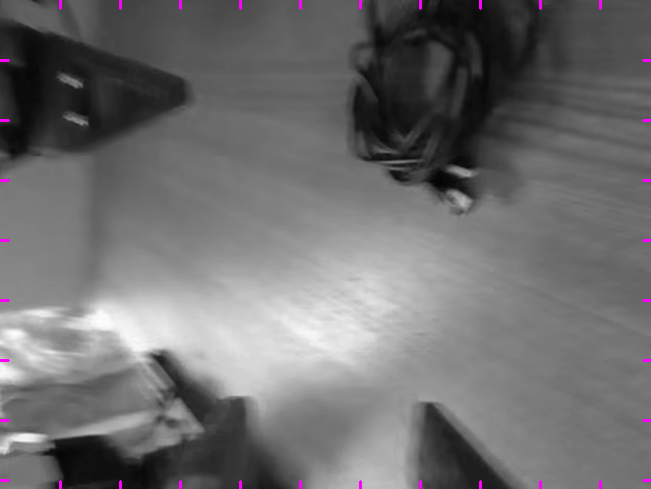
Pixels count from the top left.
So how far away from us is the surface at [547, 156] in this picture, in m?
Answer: roughly 0.246 m
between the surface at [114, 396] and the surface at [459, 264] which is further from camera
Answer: the surface at [114, 396]
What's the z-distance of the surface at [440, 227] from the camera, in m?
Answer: roughly 0.301 m
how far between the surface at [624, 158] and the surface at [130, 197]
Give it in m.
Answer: roughly 0.667 m
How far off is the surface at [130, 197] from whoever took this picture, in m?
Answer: roughly 0.742 m
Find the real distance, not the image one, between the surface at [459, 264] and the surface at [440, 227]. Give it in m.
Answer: roughly 0.025 m
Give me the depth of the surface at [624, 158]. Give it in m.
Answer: roughly 0.219 m
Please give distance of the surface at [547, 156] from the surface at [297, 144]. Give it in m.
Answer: roughly 0.214 m
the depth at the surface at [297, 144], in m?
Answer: roughly 0.411 m
